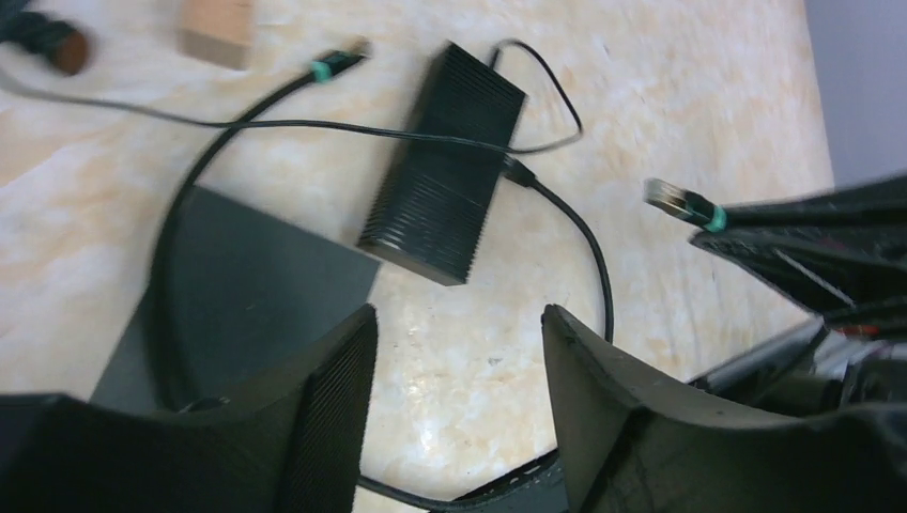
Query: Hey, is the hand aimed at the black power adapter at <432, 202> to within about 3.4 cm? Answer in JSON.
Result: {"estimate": false}
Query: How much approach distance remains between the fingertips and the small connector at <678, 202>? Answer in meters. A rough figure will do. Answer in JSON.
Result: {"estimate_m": 0.08}
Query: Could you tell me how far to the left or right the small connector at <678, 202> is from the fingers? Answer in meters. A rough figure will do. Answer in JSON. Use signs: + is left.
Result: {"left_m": -0.10}
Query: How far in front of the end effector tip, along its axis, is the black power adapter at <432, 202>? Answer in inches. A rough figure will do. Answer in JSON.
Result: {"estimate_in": 5}
